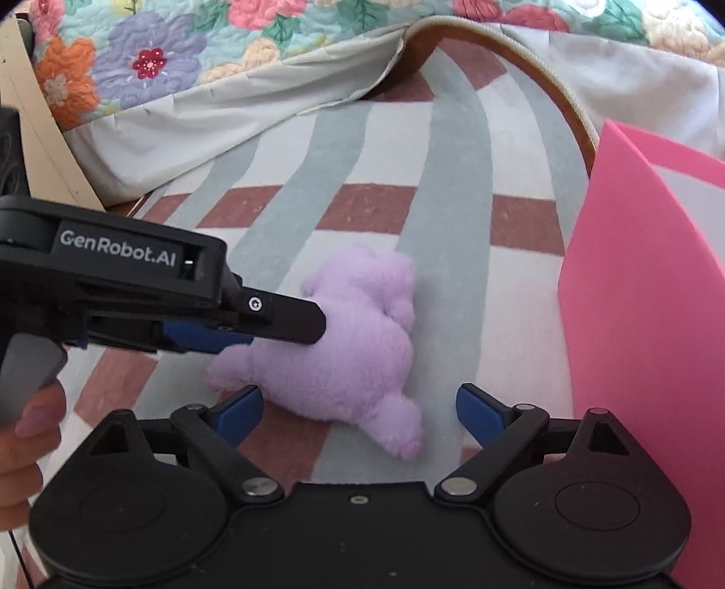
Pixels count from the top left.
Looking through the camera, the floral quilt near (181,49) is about 28.0 cm away.
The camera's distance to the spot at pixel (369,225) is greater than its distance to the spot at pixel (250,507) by 19.5 cm.
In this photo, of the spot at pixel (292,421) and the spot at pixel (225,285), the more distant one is the spot at pixel (292,421).
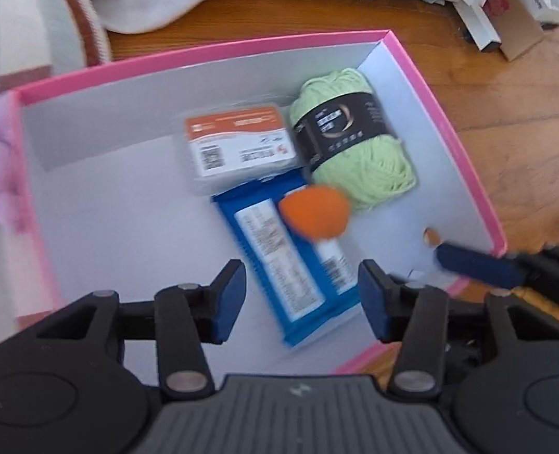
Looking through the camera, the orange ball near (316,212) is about 28.1 cm away.
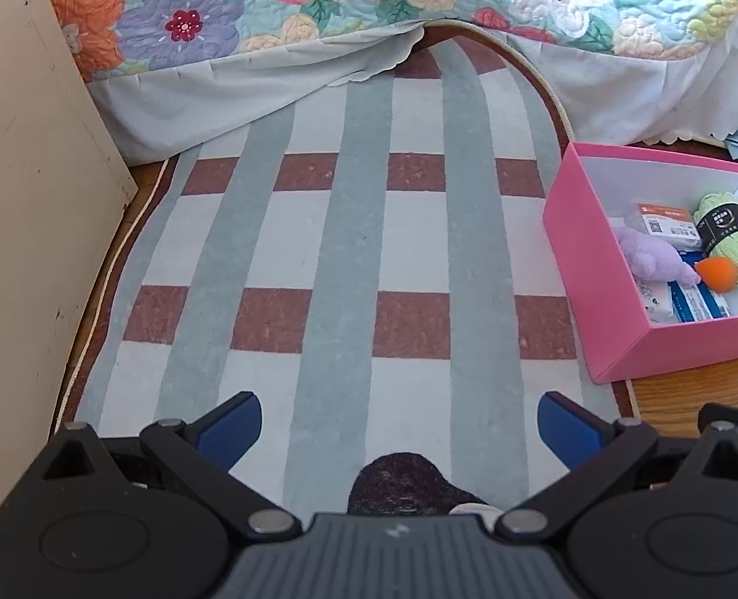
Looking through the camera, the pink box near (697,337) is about 27.4 cm away.
